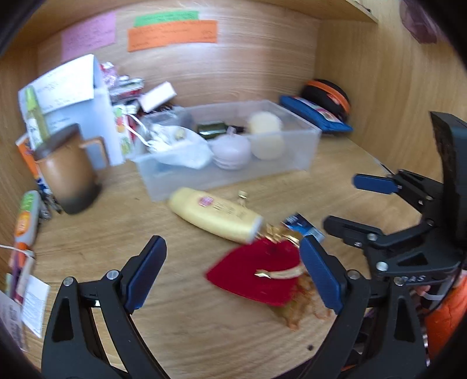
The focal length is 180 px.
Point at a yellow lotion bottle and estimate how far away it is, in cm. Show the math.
Pixel: (216, 216)
Edges: (207, 232), (221, 197)
Span in the image = √((221 - 207)² + (232 - 197)²) = 38 px
True span ≈ 4.1 cm
Distance from the camera = focal length · true span / span in the image = 180 · 4.1 / 38 = 19.4 cm
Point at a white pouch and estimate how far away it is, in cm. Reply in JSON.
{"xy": [181, 149], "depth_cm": 18.6}
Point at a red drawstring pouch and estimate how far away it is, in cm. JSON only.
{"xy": [238, 274], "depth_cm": 13.9}
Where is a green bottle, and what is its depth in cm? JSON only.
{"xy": [212, 130], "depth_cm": 31.0}
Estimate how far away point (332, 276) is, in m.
0.066
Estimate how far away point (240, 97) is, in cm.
43.9
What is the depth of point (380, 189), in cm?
15.2
